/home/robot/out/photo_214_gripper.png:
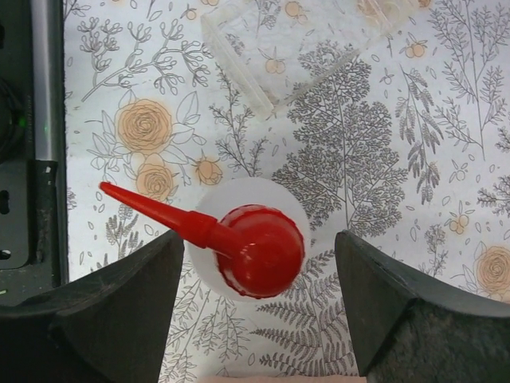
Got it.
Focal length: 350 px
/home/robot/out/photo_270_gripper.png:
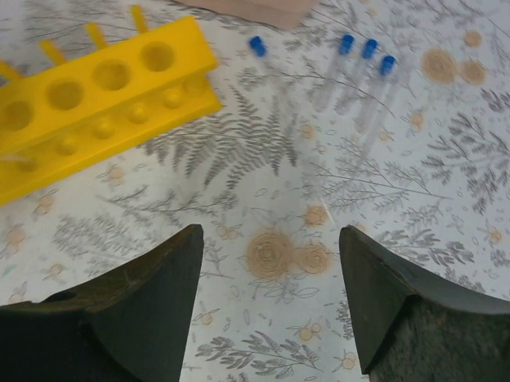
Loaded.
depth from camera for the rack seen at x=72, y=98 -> About 0.230 m.
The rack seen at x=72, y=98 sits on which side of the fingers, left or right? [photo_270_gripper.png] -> Left.
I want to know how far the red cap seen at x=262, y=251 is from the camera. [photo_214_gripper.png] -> About 0.116 m.
